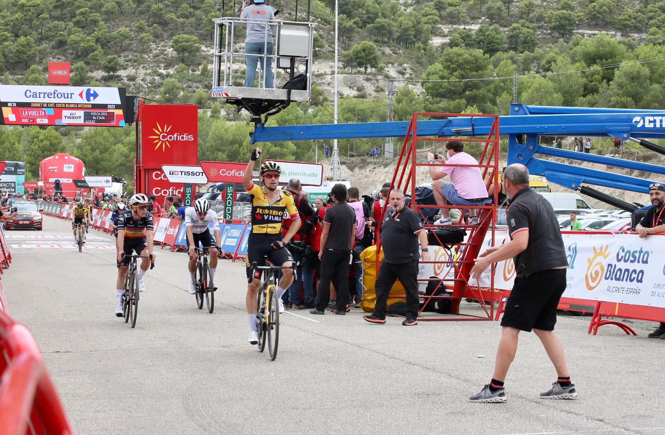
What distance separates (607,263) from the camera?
1023 centimetres

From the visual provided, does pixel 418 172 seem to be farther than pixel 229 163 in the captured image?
Yes

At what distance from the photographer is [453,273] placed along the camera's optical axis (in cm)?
1273

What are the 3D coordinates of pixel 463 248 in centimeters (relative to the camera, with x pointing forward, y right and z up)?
(1238, 221, -52)

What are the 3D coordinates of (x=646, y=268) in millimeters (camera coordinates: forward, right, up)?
(9562, 4087, -664)

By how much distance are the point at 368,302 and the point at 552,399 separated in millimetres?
6189

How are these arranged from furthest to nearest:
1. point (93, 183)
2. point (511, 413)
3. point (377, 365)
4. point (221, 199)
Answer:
point (93, 183) > point (221, 199) > point (377, 365) > point (511, 413)

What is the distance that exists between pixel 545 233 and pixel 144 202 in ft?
21.6

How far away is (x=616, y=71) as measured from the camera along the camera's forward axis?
208 feet

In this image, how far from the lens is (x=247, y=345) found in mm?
8641

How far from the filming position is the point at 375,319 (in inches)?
416

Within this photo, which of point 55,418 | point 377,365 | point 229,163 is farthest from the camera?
point 229,163

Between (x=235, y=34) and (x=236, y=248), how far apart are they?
396 inches

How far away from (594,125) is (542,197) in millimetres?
6188

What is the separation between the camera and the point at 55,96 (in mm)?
48750

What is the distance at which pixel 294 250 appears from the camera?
477 inches

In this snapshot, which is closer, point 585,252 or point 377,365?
point 377,365

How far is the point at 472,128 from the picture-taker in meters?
12.8

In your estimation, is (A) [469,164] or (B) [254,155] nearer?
(B) [254,155]

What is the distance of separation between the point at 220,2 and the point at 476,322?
7.70 meters

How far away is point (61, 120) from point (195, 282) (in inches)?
1597

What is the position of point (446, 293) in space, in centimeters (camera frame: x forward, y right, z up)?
(1234, 191, -127)

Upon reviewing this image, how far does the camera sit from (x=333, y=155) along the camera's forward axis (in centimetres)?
5856
